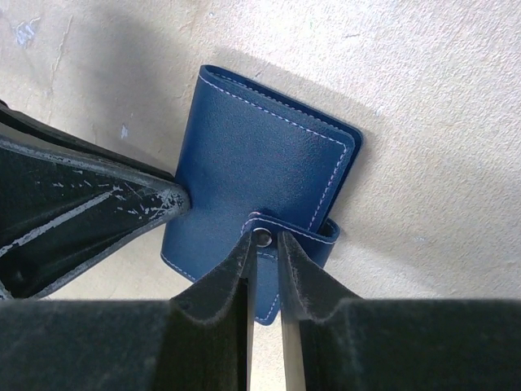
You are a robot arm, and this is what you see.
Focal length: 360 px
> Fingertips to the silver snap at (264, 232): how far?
Close to 0.4cm.
